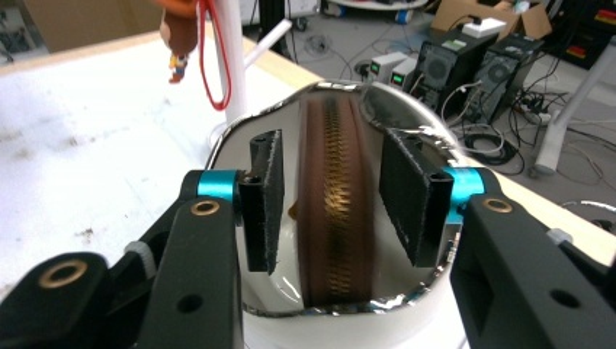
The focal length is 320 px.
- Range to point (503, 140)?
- 133.8 centimetres, roughly.
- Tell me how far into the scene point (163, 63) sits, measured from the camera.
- Approximately 41.5 centimetres.
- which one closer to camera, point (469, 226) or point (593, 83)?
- Point (469, 226) is closer to the camera.
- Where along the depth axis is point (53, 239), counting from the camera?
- Estimated at 21.6 centimetres.
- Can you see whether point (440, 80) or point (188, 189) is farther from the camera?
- My answer is point (440, 80).
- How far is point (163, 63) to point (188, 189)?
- My estimate is 39.5 centimetres.
